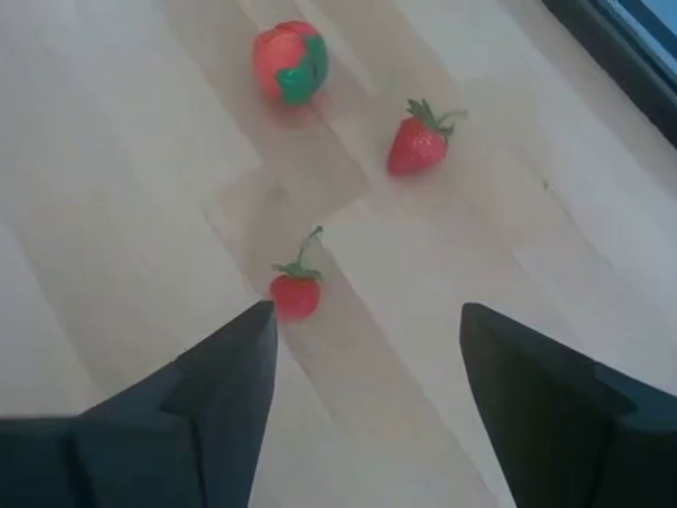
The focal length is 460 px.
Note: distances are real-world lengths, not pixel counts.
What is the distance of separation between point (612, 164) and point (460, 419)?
19.3 centimetres

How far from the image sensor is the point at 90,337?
0.773ft

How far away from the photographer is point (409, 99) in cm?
27.4

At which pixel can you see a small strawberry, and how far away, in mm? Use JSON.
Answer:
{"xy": [294, 291], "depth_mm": 241}

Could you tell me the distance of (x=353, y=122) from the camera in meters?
0.288

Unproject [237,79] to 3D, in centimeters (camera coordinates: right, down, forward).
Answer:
(-6.3, -10.9, 28.8)

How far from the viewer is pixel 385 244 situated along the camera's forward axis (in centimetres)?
26.7

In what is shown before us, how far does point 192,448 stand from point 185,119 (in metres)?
0.252

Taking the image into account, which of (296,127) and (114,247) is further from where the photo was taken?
(296,127)

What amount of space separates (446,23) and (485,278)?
0.181 meters

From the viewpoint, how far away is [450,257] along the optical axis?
26.9 cm

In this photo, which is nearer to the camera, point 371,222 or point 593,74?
point 371,222

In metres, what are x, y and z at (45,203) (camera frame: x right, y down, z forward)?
(-0.162, -0.028, 0.251)

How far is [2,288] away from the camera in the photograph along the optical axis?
0.237 meters

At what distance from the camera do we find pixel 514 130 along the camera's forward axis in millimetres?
299

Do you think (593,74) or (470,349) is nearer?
(470,349)

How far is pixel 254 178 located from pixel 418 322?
0.125m

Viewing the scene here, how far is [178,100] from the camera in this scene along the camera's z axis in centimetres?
27.9
